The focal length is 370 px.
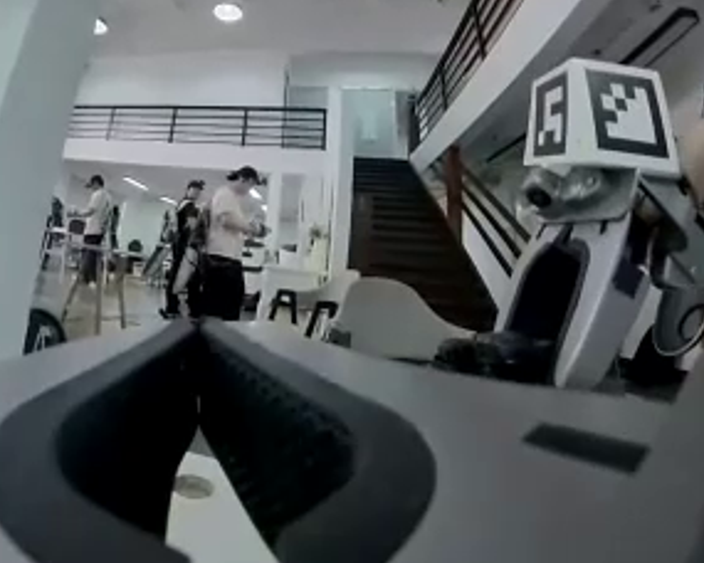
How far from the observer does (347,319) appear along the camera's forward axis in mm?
1300

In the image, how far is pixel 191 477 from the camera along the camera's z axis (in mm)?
491

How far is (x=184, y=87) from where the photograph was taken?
5.392 m

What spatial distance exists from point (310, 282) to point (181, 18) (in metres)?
6.190

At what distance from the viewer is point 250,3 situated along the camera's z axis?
17.941ft

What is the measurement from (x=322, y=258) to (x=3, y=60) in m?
2.289

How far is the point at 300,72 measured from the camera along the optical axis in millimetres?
5968

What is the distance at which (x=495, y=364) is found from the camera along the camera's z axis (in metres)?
0.243

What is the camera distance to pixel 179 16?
5.256m

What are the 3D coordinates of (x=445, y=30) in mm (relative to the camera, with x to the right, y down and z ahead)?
(2012, -4188, 6018)

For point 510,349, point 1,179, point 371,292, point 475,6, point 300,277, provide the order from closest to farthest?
point 510,349 → point 1,179 → point 371,292 → point 300,277 → point 475,6

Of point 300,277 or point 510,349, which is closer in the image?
point 510,349

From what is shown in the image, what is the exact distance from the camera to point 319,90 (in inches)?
235.44

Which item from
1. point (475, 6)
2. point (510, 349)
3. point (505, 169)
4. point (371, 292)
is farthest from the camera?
point (505, 169)

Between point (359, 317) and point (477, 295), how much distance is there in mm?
2479

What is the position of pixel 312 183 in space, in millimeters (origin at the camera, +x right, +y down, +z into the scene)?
(-575, -1519, 5935)

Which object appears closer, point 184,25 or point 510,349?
point 510,349

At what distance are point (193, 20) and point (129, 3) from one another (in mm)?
1454

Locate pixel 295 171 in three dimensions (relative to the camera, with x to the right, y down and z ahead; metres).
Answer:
(-0.840, -1.717, 5.853)

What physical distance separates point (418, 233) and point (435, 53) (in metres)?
3.789

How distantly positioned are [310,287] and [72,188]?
5566mm

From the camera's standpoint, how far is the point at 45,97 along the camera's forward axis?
578 millimetres

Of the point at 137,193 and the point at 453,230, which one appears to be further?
the point at 137,193
